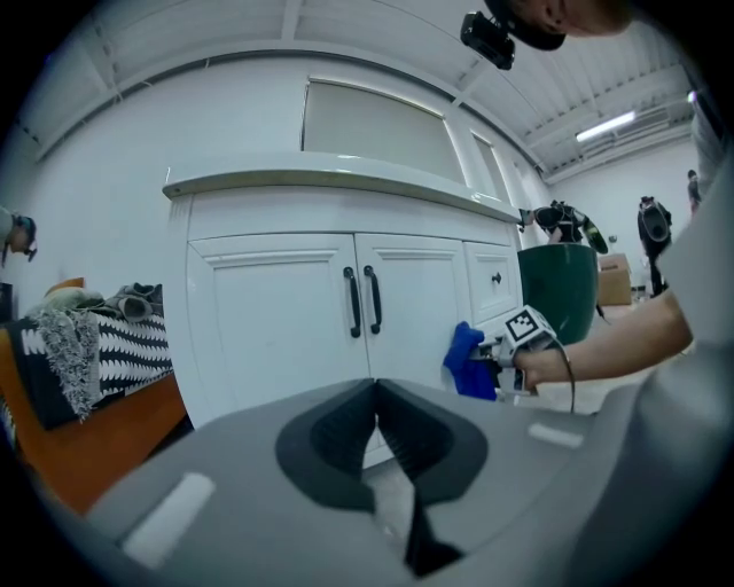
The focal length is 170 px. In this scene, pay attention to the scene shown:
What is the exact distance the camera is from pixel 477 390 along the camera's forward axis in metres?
0.320

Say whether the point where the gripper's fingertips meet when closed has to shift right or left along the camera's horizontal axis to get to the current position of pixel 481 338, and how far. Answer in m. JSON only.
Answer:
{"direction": "right", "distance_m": 0.236}

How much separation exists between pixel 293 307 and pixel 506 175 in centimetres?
306.1

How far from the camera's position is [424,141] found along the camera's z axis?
49.39 inches

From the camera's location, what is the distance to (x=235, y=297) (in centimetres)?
22.9

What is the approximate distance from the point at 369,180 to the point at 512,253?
571 mm

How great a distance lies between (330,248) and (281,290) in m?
0.109

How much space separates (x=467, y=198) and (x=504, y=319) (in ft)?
1.262

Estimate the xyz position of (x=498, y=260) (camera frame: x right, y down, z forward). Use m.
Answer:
(0.410, -0.104, 0.478)

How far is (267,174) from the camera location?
224 millimetres

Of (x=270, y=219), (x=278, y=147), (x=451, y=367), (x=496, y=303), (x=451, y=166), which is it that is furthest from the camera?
(x=451, y=166)

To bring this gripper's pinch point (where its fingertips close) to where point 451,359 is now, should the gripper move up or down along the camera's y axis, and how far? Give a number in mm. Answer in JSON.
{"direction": "down", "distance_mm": 96}

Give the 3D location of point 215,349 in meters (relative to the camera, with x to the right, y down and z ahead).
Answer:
(-0.241, 0.087, 0.208)

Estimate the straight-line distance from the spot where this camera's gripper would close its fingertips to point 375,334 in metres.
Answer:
0.195

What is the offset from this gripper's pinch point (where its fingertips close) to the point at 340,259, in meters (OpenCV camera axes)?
(-0.061, -0.112, 0.184)

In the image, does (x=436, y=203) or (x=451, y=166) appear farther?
(x=451, y=166)

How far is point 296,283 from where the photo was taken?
266mm

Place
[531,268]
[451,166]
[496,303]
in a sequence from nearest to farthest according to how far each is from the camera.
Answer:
1. [496,303]
2. [531,268]
3. [451,166]

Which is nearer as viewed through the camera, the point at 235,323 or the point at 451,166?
the point at 235,323

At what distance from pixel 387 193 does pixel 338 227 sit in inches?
5.45

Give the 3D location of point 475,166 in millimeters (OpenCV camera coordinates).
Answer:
(1027, -1243, 1318)

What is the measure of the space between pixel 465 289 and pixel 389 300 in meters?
0.220

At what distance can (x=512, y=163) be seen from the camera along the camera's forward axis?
1.702 m

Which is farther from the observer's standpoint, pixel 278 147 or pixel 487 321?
pixel 278 147

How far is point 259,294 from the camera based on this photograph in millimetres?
244

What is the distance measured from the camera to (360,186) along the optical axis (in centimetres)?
30.4

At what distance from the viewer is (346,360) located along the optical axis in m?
0.286
